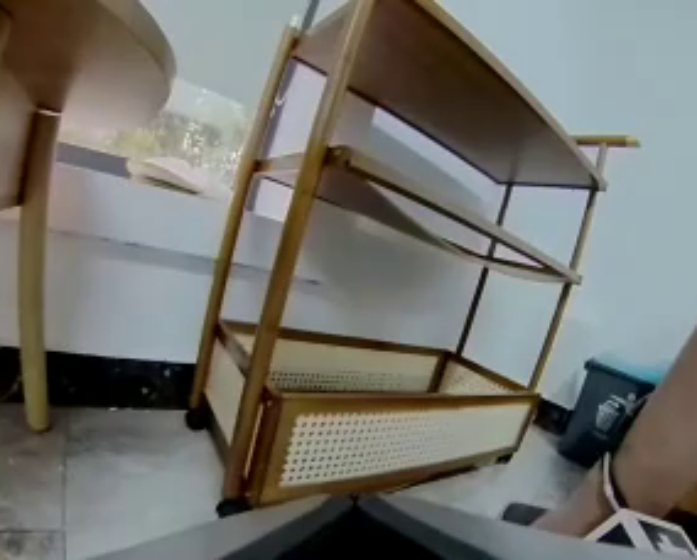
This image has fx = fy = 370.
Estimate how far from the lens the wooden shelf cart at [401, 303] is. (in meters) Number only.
0.866
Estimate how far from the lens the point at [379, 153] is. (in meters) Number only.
0.758
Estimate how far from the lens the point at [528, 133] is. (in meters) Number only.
0.586
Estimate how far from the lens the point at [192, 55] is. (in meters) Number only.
0.674
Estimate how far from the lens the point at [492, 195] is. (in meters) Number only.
0.994
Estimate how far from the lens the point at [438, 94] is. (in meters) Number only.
0.567
